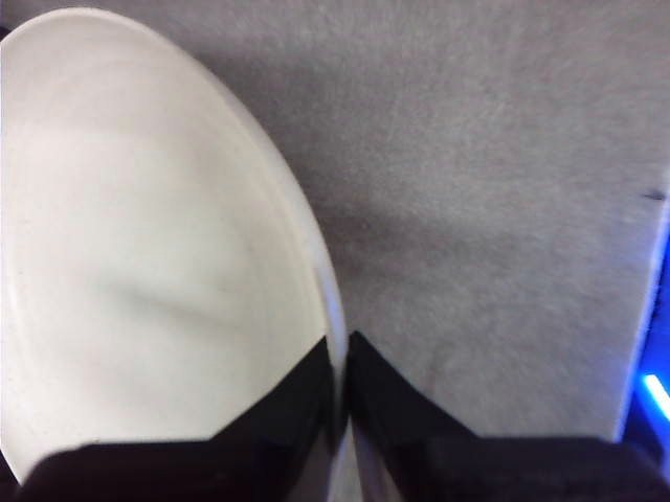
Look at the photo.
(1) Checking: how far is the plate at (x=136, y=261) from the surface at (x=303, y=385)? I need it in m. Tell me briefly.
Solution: Roughly 0.108 m in a straight line.
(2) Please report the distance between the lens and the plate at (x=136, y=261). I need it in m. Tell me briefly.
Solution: Around 0.178 m.
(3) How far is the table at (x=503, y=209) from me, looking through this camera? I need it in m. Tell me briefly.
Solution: Maybe 0.250 m.
